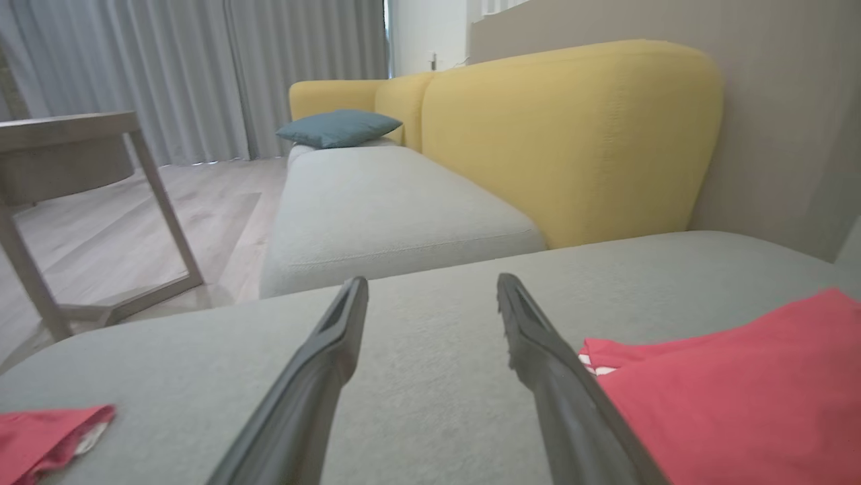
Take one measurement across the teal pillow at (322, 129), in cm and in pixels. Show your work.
Actual size ≈ 65.6 cm
Edges: (276, 133), (401, 124)
Size in pixels = √((401 - 276)² + (133 - 124)²) = 125 px
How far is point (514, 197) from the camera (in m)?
0.844
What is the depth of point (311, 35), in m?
3.098
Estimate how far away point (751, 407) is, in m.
0.186
